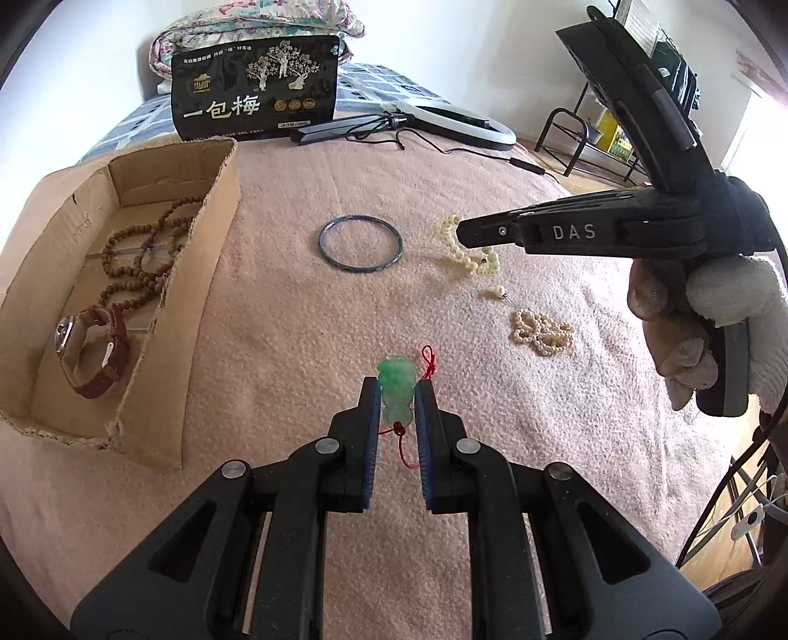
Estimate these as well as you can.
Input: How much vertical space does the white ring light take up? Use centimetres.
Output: 3.2 cm
